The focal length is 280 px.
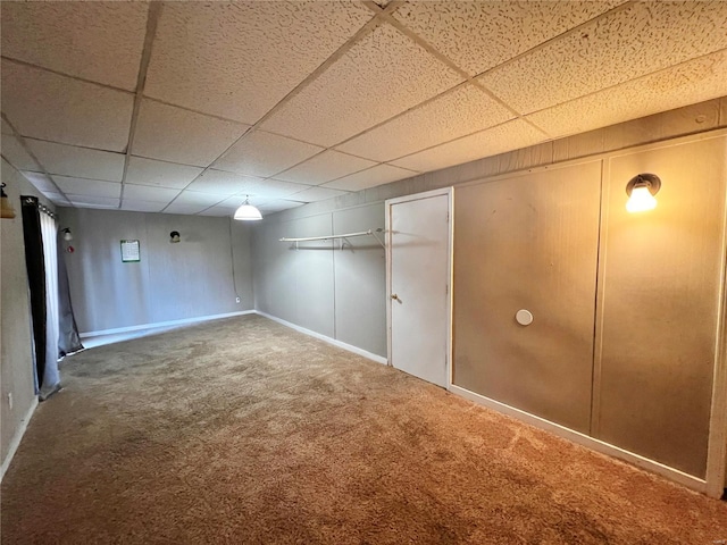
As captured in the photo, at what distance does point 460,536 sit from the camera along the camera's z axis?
1466 mm

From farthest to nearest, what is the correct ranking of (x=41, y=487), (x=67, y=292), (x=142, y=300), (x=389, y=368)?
(x=142, y=300)
(x=67, y=292)
(x=389, y=368)
(x=41, y=487)

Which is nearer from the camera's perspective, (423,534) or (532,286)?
(423,534)

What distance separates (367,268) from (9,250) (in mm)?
3430

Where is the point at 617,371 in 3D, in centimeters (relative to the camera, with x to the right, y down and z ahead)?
(180, 70, 199)

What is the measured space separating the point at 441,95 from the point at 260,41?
0.95 meters

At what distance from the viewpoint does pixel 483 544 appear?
142 cm

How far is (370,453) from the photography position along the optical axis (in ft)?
6.84

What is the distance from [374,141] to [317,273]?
10.0 feet

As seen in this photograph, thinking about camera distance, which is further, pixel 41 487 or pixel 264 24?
pixel 41 487

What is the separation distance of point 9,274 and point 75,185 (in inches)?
61.3

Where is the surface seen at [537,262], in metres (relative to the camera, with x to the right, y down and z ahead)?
(1.45, -0.08, 2.33)

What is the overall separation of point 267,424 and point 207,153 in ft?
7.85

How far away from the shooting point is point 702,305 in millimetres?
1684

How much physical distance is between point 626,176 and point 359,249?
9.31 feet

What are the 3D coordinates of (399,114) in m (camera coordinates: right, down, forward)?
(0.22, -0.99, 1.75)

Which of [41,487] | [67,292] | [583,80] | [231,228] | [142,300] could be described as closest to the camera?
[583,80]

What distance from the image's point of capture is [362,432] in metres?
2.34

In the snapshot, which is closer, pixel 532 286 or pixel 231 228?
pixel 532 286

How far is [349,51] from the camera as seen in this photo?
3.92 ft

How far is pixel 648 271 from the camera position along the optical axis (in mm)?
1845

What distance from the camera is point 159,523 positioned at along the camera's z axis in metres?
1.54

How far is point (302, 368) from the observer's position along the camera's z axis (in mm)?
3680
